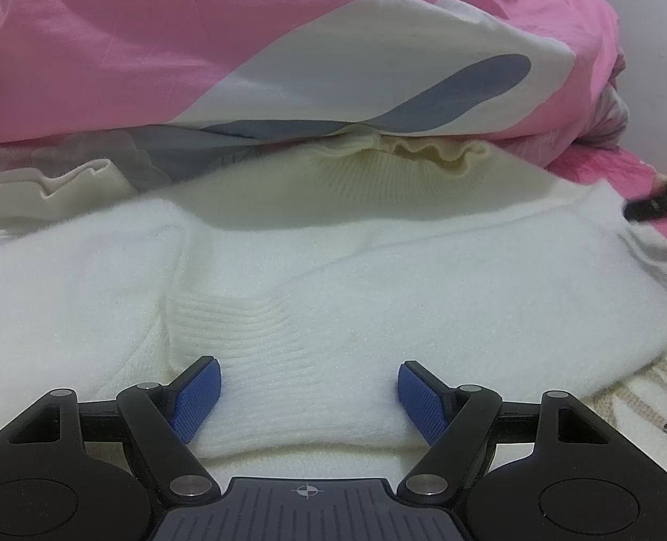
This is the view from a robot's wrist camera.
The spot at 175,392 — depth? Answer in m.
about 0.103 m
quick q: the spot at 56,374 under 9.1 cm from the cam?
no
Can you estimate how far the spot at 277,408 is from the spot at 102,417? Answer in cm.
about 6.7 cm
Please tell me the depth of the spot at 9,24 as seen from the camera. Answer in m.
about 0.145 m
